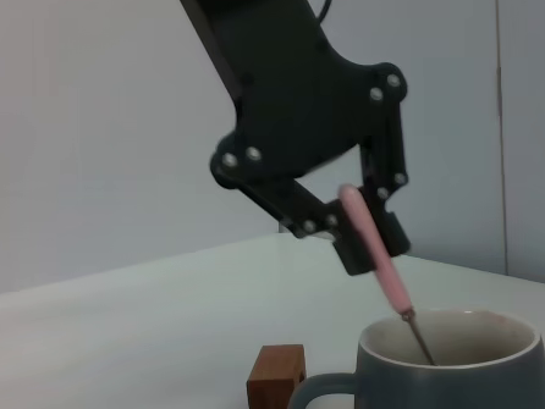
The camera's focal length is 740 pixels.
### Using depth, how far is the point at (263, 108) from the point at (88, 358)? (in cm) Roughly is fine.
37 centimetres.

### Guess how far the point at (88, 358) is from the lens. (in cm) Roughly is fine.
61 centimetres.

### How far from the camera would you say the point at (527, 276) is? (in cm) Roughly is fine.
73 centimetres.

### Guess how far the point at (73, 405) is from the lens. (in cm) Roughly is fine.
52 centimetres.

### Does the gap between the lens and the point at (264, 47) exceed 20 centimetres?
Yes.

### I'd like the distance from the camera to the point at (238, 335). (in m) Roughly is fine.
0.63 metres.

